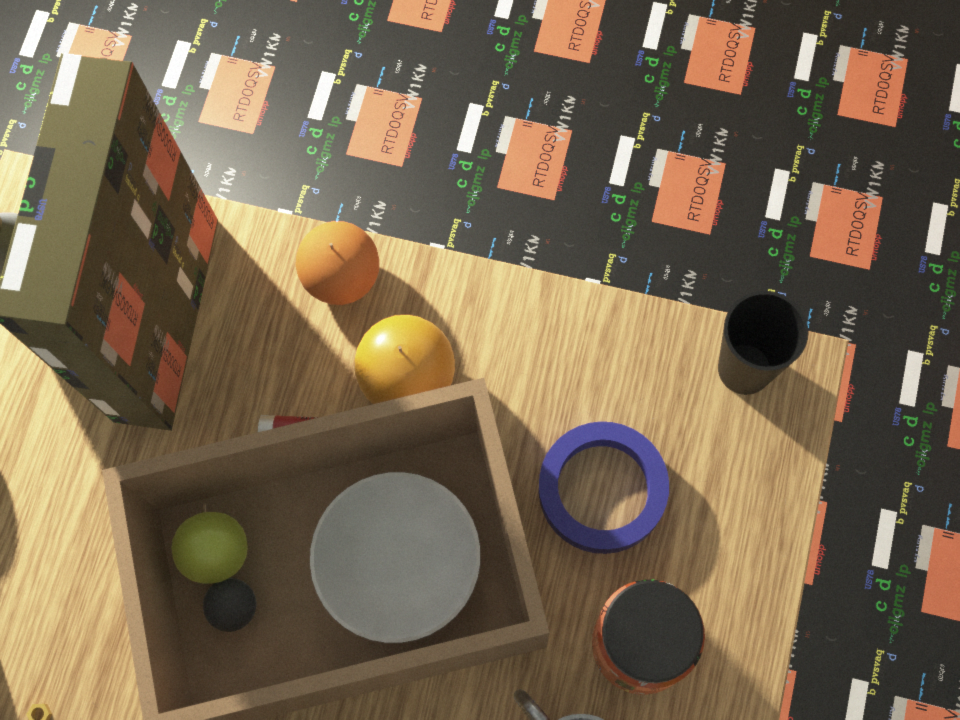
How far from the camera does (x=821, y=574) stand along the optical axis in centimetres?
178.3

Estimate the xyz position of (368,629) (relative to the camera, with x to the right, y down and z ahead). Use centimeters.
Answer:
(-8.9, 21.4, 108.0)

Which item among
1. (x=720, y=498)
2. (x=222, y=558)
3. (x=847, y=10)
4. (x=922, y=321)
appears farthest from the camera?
(x=847, y=10)

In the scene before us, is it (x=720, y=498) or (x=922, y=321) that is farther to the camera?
(x=922, y=321)

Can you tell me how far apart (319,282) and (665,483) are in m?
0.334

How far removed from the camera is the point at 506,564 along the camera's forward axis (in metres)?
1.122

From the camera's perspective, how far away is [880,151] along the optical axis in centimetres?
195.8

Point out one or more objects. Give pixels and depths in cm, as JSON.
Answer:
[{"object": "jar", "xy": [648, 637], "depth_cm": 99.9}, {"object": "bowl", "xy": [395, 557], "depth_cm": 112.2}]

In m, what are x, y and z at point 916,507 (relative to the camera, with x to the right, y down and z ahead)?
(0.580, 0.196, 1.805)

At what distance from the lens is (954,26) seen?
6.606ft

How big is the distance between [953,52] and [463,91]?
0.724 metres

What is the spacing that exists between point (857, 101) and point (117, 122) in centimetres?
133.3

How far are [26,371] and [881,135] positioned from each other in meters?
1.293

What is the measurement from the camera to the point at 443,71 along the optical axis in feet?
6.615

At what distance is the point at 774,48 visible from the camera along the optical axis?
2.012m

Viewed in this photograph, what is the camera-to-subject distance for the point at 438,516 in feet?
3.675

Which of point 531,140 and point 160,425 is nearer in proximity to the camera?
point 160,425

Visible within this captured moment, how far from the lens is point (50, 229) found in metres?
0.915
